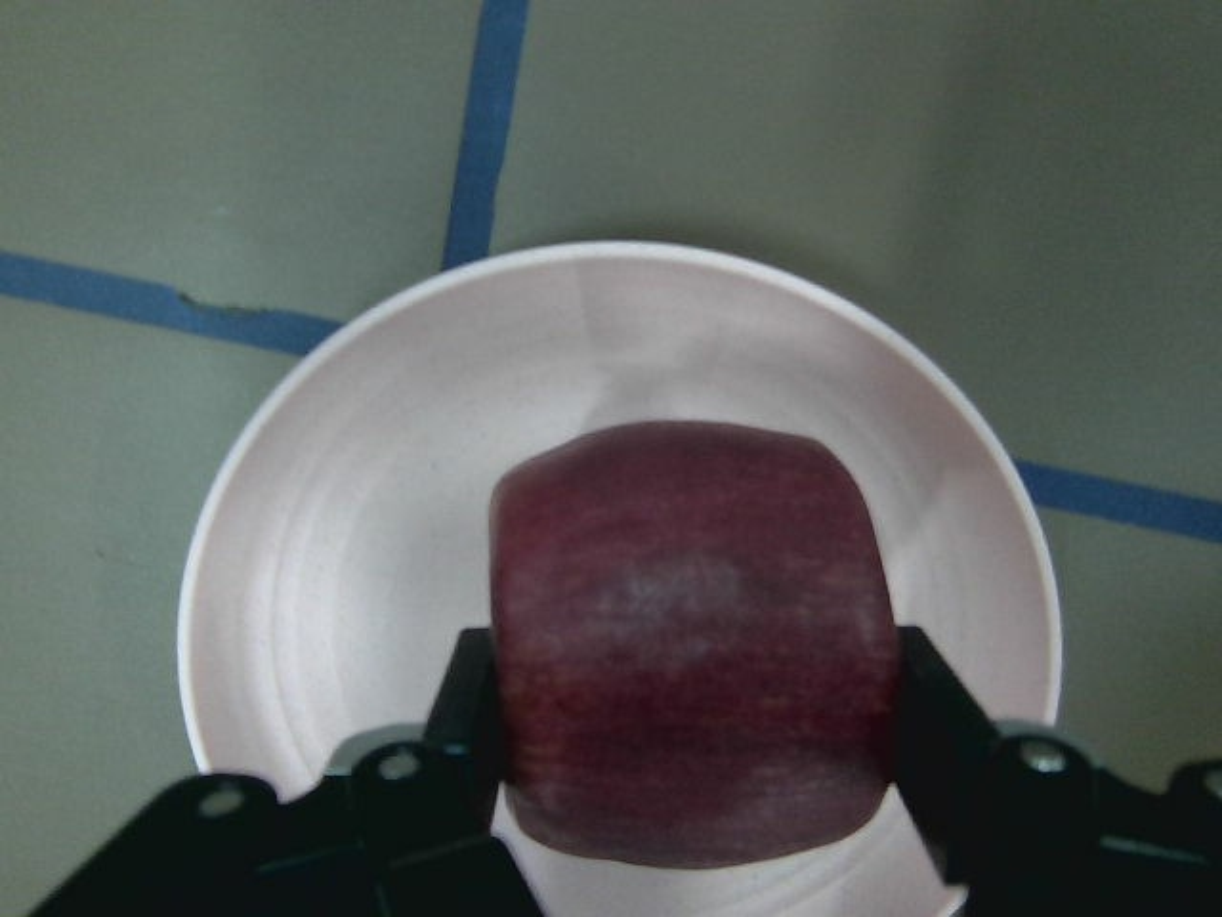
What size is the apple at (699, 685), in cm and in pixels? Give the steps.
Physical size ≈ 7.2 cm
Edge pixels: (675, 421), (716, 866)
Size in pixels = √((716 - 675)² + (866 - 421)²) = 447 px
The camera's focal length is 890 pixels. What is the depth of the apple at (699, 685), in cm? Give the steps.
Depth = focal length · physical size / size in pixels = 890 · 7.2 / 447 = 14.3 cm
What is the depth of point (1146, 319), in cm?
20.3
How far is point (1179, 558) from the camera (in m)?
0.219
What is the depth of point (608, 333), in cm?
19.2
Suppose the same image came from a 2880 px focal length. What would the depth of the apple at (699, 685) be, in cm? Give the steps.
Depth = focal length · physical size / size in pixels = 2880 · 7.2 / 447 = 46.4 cm
